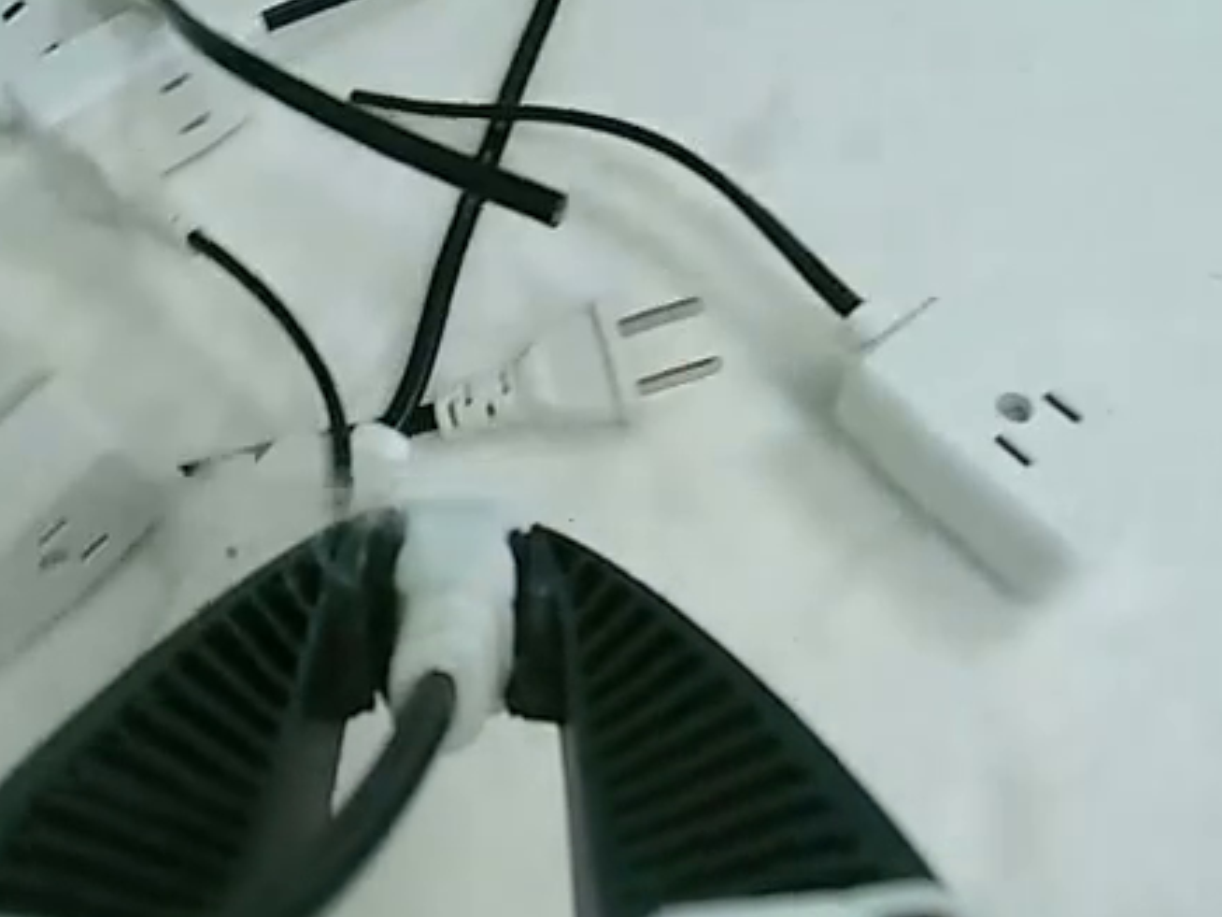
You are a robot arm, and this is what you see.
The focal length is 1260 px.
A gripper closing on the white two-prong plug at (968, 427) needs an opening of about 28 millimeters.
In the real world, the longest dimension of the white two-prong plug at (968, 427) is about 51 millimeters.
The white two-prong plug at (968, 427) has a depth from the camera of 205 millimeters.
